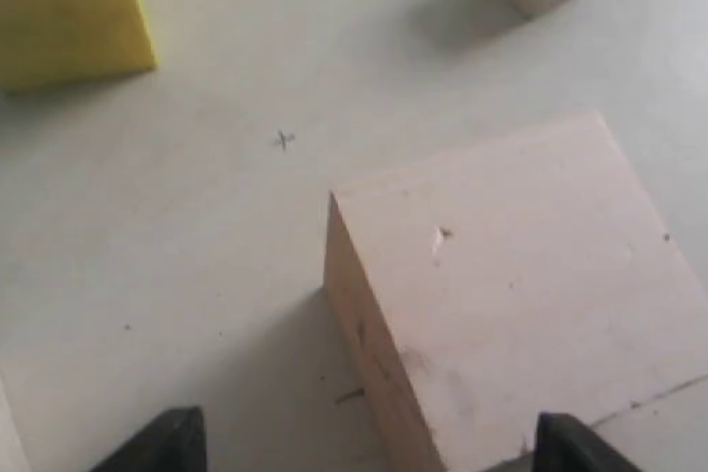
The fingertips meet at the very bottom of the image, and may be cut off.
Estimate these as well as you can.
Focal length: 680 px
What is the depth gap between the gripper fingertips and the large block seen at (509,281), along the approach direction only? Approximately 55 millimetres
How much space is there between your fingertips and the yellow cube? Approximately 210 millimetres
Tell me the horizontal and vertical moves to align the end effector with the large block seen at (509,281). Right 32 millimetres, then up 13 millimetres
